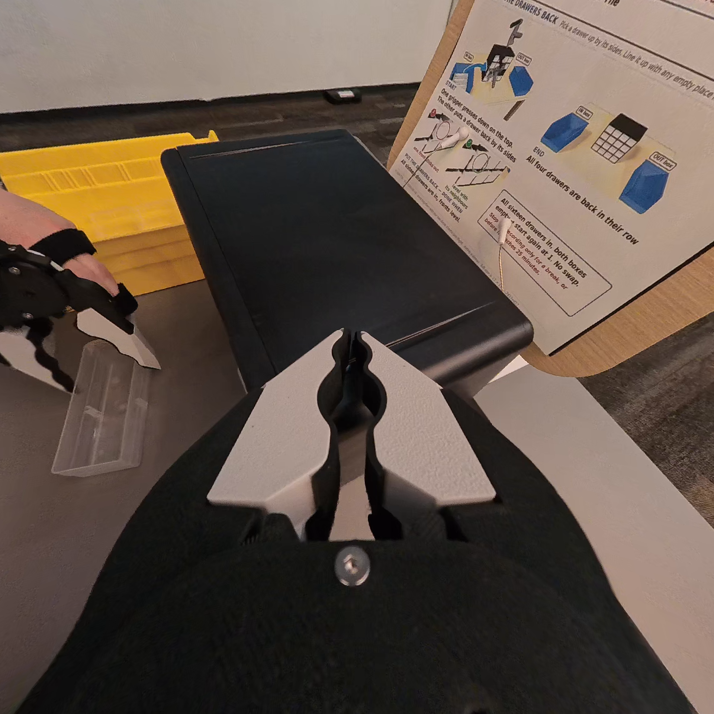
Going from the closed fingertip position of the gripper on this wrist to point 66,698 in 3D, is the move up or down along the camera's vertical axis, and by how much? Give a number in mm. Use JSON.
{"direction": "down", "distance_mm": 58}

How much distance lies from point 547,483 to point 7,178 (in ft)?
2.203

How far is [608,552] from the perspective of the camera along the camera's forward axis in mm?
311

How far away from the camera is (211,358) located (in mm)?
381

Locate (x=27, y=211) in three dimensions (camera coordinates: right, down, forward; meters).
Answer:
(-0.274, -0.121, 0.249)

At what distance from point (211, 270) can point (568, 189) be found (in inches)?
10.57

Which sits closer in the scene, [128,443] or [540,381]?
[128,443]

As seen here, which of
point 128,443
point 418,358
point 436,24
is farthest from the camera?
point 436,24

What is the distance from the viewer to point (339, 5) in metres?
2.155

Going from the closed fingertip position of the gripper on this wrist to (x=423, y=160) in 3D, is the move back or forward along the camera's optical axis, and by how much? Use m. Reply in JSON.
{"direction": "forward", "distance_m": 0.176}

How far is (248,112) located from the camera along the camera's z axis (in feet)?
7.450

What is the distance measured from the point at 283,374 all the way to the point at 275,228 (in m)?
0.134

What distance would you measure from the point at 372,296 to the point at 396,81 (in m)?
3.553

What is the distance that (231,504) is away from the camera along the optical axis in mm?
64

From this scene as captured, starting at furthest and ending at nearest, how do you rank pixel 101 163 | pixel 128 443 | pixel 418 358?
pixel 101 163
pixel 128 443
pixel 418 358

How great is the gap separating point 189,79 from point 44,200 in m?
2.494

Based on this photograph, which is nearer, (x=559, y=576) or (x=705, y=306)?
(x=559, y=576)

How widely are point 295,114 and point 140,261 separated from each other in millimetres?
2650

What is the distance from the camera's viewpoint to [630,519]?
0.330 meters

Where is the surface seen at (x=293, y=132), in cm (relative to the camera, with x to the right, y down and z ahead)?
(-46.0, -163.7, 218.5)

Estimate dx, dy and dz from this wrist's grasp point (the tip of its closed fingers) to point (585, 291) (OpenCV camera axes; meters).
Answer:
(0.179, -0.038, 0.080)

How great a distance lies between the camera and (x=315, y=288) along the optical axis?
0.572 feet

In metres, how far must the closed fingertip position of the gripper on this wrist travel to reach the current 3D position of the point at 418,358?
0.037

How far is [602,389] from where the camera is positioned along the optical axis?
127.5 cm

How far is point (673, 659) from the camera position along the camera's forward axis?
0.889 feet

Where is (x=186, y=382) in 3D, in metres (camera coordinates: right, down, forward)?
(-0.206, 0.031, 0.363)

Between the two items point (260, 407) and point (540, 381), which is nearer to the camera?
point (260, 407)
